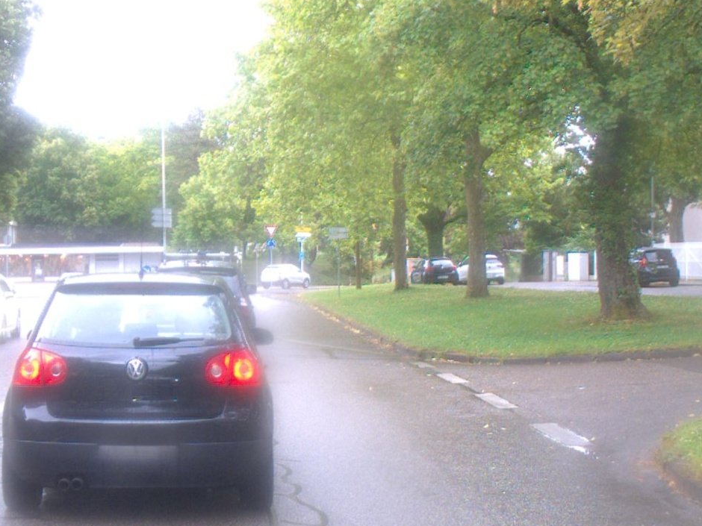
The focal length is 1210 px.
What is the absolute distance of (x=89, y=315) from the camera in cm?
744

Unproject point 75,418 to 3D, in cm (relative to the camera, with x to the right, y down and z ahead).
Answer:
(-161, 87, 695)

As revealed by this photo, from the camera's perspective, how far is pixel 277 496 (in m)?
7.30

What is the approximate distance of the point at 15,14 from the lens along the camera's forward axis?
27635 mm

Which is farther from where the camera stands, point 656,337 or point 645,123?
point 645,123

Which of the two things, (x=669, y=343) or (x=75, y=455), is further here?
(x=669, y=343)

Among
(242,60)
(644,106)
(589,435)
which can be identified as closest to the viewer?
(589,435)

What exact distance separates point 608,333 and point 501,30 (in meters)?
5.45

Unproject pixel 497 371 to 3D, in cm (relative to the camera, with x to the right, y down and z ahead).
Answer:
(213, 152, 1796)

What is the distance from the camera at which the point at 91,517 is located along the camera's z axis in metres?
7.28

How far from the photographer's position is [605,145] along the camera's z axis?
930 inches

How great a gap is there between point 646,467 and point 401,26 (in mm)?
11596

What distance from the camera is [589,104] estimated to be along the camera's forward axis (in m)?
19.5

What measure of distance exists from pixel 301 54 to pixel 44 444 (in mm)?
29809

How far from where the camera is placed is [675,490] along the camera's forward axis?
354 inches

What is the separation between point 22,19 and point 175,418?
2366 cm

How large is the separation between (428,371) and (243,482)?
1183cm

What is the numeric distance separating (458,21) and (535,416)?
8694 mm

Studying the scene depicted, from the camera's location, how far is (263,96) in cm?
3895

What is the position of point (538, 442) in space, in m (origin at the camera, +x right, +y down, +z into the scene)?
(1.67, 1.55, 11.12)

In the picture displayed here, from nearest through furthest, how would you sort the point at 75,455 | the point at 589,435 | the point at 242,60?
the point at 75,455 → the point at 589,435 → the point at 242,60

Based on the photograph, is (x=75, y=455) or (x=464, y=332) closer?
(x=75, y=455)

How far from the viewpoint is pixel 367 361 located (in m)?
20.5
